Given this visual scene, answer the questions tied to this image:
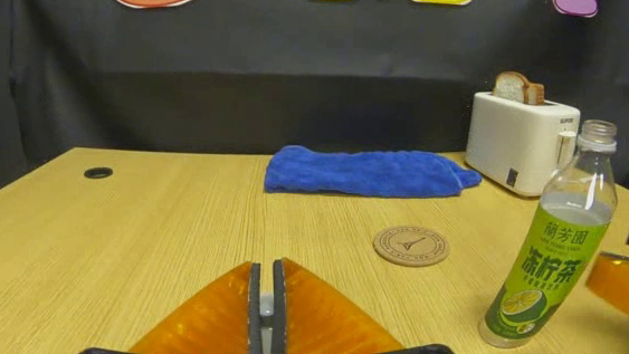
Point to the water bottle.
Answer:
(550, 236)

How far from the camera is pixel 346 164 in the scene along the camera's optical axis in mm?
615

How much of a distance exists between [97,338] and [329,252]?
0.854 feet

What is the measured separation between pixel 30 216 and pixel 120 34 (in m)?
0.473

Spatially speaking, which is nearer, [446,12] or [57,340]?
[57,340]

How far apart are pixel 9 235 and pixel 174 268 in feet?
0.754

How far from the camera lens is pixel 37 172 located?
1.721 ft

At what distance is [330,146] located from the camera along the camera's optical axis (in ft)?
2.363

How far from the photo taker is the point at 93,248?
0.347 m

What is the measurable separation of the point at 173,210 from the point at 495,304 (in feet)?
1.354

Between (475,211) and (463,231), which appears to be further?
(475,211)

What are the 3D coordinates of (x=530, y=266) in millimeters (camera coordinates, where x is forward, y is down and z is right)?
(208, 76, 149)

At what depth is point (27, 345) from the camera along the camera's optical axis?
185 mm

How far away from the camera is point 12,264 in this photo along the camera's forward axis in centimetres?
27.6

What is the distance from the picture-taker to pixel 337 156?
64.9 centimetres

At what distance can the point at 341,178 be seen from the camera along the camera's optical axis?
570 mm

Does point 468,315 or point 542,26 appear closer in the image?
point 468,315

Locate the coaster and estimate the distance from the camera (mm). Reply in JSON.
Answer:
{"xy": [410, 247], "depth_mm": 402}

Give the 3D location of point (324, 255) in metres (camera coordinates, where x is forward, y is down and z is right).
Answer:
(0.394, 0.100, 0.013)
